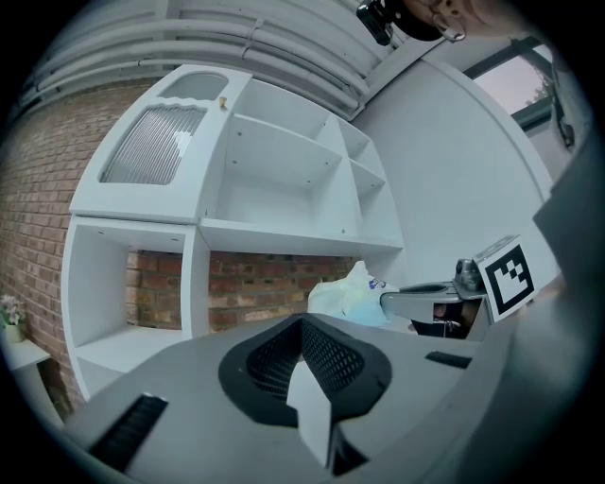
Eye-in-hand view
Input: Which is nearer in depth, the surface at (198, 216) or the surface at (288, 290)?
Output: The surface at (198, 216)
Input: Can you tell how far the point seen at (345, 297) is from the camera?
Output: Approximately 19.0 centimetres
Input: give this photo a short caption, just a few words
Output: white shelving unit against a wall
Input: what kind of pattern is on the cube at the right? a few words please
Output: black and white square code
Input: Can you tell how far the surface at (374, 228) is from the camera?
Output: Approximately 64.2 centimetres
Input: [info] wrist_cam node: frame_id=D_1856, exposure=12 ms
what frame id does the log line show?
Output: the frame id is D_1856.
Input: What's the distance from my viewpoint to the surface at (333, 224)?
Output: Approximately 49.8 centimetres
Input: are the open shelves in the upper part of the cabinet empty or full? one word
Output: empty
